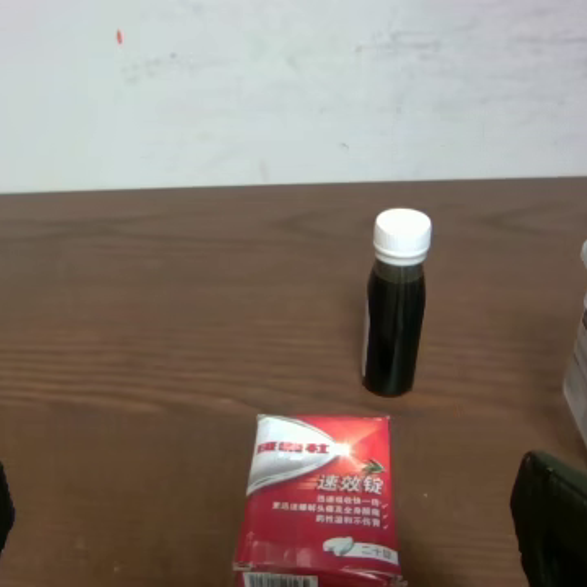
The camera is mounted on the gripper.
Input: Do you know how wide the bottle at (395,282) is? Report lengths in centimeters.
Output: around 3.1 cm
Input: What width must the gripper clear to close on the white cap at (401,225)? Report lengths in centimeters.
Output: around 2.8 cm
